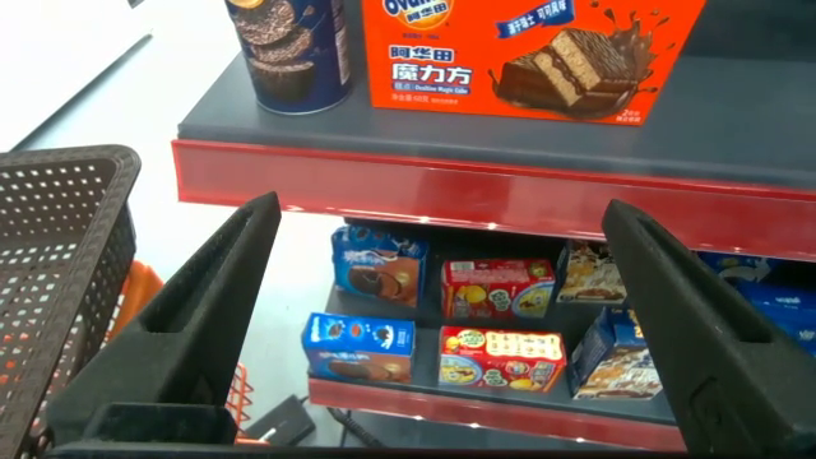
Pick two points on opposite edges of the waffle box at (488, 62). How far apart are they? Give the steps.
True size ~ 16.8 cm
Edge pixels: (367, 62), (673, 62)
Apparent size = 673 - 367 = 306 px
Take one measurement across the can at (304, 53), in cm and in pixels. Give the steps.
True size ~ 6.1 cm
Edge pixels: (246, 59), (347, 50)
Apparent size = sqrt((347 - 246)**2 + (59 - 50)**2) = 101 px
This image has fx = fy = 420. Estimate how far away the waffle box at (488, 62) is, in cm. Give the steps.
Distance from the camera = focal length * true size / apparent size = 420 * 16.8 / 306 = 23.1 cm
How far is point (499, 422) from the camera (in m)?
0.547
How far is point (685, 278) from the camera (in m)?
0.098
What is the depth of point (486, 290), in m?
0.582
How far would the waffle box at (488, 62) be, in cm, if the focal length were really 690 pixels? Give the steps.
Distance from the camera = focal length * true size / apparent size = 690 * 16.8 / 306 = 37.9 cm
